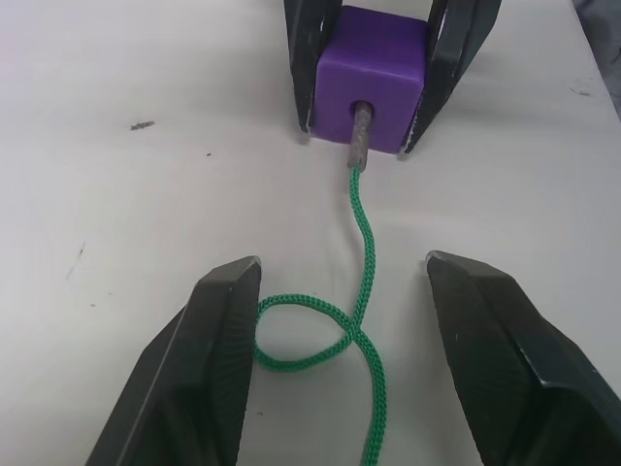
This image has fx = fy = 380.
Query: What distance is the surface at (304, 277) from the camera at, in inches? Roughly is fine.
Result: 4 inches
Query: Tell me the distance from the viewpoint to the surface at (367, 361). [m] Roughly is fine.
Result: 0.09 meters
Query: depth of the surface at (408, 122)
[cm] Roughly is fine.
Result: 11 centimeters
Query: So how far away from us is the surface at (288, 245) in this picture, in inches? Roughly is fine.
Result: 4 inches
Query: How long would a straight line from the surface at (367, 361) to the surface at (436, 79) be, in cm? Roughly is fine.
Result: 8 centimeters
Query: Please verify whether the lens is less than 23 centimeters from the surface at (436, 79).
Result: yep
